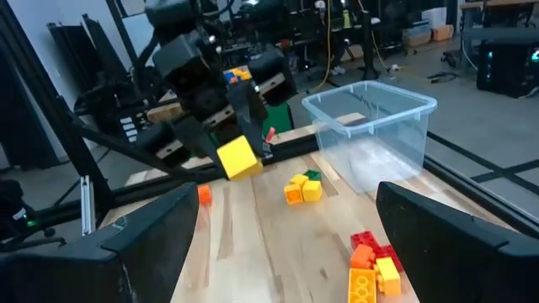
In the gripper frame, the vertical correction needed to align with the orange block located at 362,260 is 20.7 cm down.
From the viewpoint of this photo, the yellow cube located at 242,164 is 24.7 cm away.
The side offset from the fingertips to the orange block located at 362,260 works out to 11.3 cm right.
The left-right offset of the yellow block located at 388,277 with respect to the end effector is 13.5 cm right.
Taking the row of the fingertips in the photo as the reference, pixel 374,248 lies below it.
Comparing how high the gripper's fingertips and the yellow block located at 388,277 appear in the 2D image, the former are higher.
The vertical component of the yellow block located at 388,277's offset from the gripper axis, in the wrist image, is 20.4 cm down.
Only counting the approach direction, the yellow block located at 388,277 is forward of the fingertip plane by 15.8 cm.
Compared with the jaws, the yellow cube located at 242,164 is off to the left.
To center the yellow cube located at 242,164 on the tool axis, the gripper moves 3.4 cm left and 4.3 cm down.
